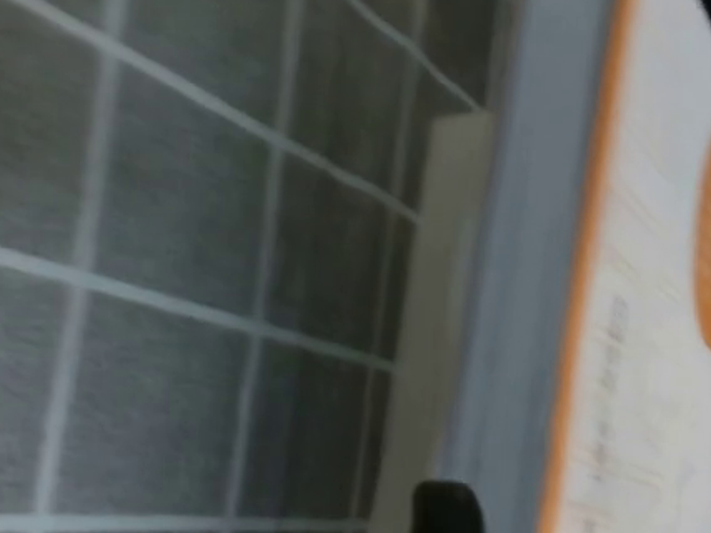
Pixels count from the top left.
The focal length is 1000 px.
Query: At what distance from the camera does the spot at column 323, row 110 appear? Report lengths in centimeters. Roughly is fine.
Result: 25
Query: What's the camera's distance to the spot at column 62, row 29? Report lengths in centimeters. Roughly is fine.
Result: 19
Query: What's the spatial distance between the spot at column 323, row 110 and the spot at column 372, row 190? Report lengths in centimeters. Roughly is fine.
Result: 3
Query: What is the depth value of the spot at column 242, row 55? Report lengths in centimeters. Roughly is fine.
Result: 23
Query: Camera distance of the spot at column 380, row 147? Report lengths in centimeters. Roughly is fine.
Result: 27
